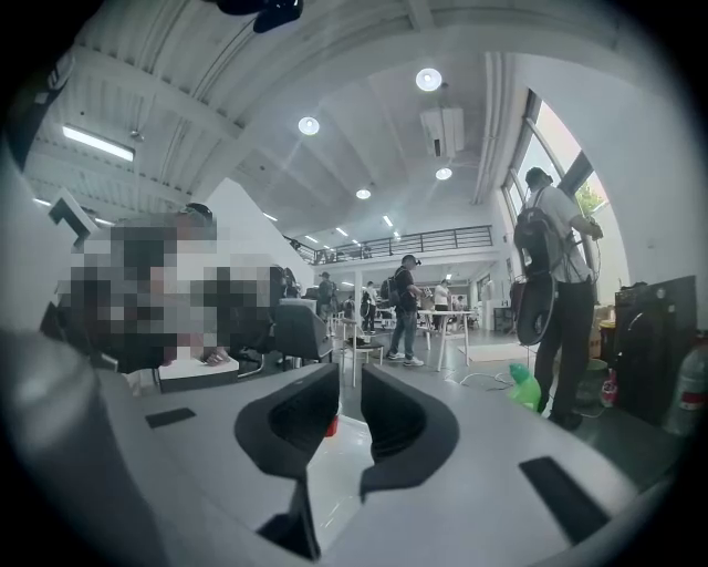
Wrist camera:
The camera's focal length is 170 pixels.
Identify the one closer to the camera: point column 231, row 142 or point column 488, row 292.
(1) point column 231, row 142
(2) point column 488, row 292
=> (1) point column 231, row 142
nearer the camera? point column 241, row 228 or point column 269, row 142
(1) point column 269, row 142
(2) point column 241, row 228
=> (2) point column 241, row 228
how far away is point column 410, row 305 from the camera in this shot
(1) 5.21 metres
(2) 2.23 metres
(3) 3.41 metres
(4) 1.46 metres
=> (2) 2.23 metres
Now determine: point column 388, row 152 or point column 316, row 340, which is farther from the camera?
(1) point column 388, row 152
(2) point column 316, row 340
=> (1) point column 388, row 152
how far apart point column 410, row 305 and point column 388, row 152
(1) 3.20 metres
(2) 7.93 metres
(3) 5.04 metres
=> (3) 5.04 metres
